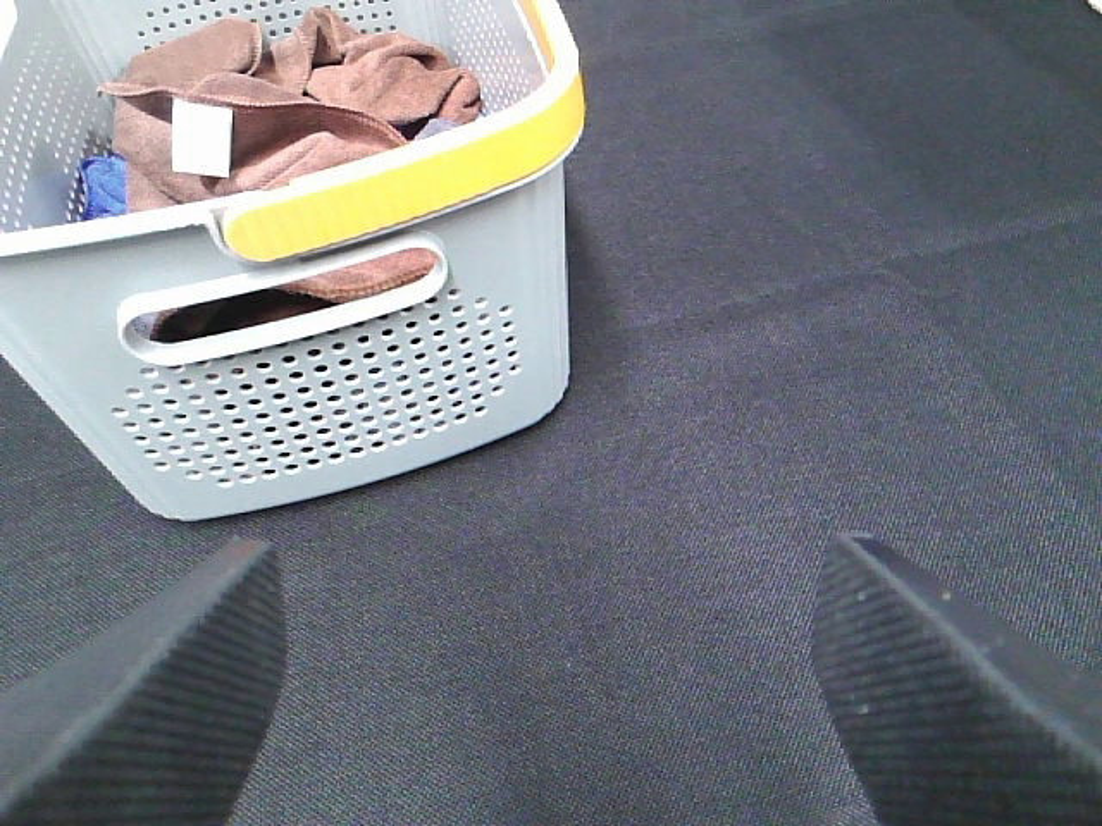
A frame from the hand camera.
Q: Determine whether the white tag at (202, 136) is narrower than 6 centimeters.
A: Yes
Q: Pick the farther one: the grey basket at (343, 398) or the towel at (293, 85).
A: Of the grey basket at (343, 398) and the towel at (293, 85), the one sitting further away is the towel.
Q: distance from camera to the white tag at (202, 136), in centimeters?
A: Relative to the camera, the white tag at (202, 136) sits at a depth of 41.4 centimeters.
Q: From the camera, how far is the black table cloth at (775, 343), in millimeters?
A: The black table cloth at (775, 343) is at a depth of 475 millimeters.
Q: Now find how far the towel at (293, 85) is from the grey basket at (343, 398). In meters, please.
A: The distance separating the grey basket at (343, 398) and the towel at (293, 85) is roughly 0.309 meters.
